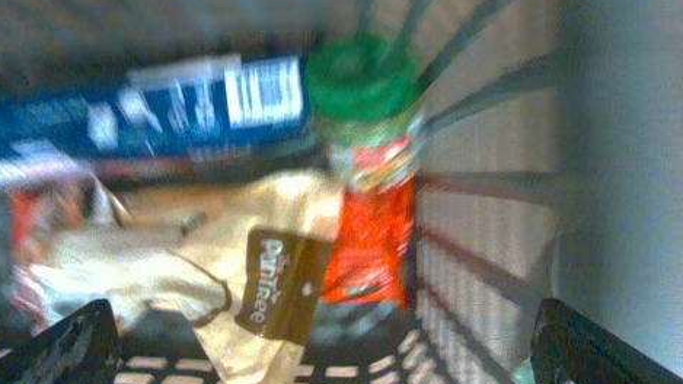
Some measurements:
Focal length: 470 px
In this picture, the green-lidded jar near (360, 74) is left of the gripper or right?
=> Hmm, right.
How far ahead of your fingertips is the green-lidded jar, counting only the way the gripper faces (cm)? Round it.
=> 21 centimeters along the approach axis.
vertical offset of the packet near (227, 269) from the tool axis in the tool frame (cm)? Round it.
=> Go 12 centimeters down.
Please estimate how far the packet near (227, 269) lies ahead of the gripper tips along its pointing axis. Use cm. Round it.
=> Looks like 17 centimeters.
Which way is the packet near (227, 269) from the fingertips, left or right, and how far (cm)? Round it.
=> Just about 7 centimeters to the left.
